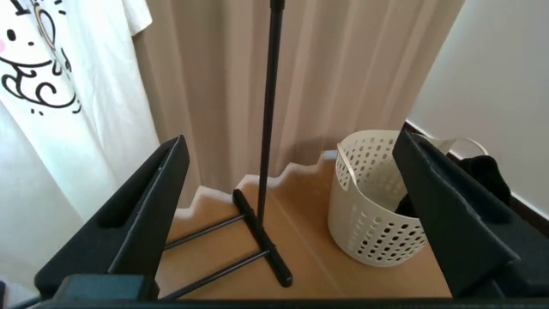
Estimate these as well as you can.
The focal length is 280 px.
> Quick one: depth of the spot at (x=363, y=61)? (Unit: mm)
1077 mm
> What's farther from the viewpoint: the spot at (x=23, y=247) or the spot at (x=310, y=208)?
the spot at (x=310, y=208)
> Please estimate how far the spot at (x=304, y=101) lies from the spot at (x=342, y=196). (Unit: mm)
422 mm
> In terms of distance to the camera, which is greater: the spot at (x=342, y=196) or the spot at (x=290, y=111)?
the spot at (x=290, y=111)
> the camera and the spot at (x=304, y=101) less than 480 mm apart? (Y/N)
N
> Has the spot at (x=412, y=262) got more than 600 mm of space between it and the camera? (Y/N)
Y
